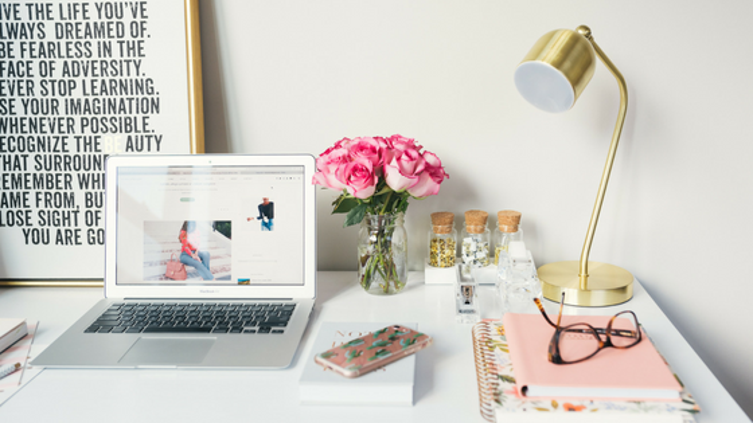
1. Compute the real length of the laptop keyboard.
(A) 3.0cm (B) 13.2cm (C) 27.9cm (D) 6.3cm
C
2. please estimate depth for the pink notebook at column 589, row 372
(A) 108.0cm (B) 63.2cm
B
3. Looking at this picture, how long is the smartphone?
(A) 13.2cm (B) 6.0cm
A
